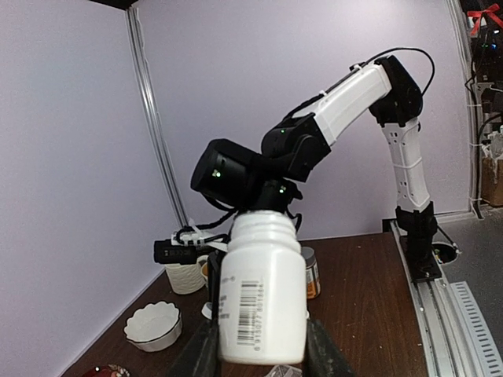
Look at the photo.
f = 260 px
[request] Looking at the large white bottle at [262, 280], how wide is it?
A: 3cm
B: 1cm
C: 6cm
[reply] A
